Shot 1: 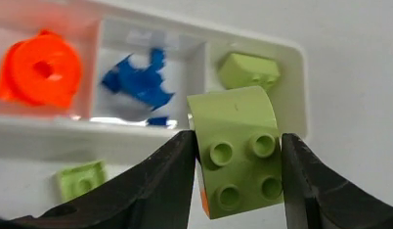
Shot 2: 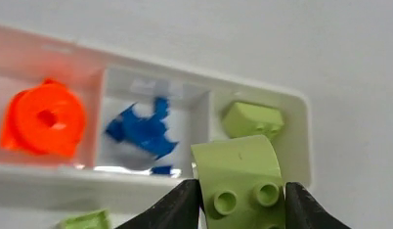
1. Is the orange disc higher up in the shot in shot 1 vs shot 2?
Yes
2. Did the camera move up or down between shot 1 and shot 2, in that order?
Up
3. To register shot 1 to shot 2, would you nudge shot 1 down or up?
Down
